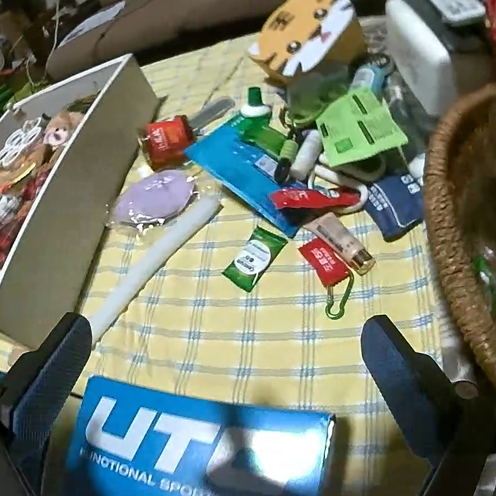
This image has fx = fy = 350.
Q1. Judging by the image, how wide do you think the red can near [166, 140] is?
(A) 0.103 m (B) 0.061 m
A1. B

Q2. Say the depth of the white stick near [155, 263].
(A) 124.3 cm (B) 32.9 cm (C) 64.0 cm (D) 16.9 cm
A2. B

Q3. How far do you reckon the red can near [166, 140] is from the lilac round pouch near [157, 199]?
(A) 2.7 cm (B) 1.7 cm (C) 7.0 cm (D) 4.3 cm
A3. C

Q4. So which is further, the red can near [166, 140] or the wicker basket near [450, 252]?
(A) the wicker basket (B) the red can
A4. B

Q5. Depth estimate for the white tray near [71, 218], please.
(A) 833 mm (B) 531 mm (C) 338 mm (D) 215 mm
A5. C

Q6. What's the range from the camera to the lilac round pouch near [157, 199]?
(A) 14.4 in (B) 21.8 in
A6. A

